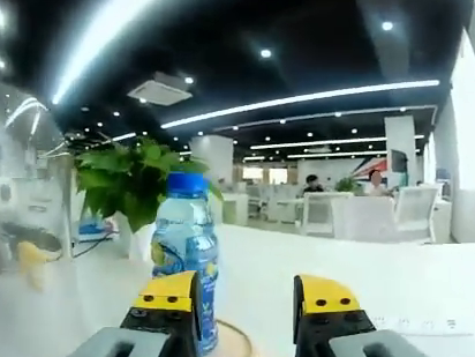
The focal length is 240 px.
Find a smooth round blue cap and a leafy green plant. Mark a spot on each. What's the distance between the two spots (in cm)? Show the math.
Smooth round blue cap: pixel (182, 181), depth ≈ 22.7 cm
Leafy green plant: pixel (122, 178), depth ≈ 48.0 cm
Offset across the image ≈ 21.4 cm
Depth offset = 48.0 − 22.7 = 25.3 cm
Straight-line distance = √(offset across the image² + depth offset²) = √(21.4² + 25.3²) = 33.1 cm
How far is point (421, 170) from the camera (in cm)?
474.1
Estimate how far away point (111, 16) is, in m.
2.20
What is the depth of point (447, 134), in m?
3.39
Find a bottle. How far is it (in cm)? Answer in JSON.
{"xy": [185, 239], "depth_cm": 21.0}
